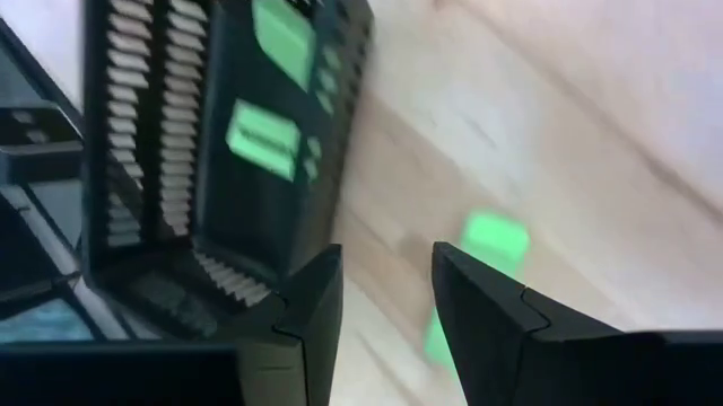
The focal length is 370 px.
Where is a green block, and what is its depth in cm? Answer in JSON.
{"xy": [262, 134], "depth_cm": 15.7}
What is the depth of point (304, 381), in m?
0.058
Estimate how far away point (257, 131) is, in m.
0.158
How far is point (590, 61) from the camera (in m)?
0.114
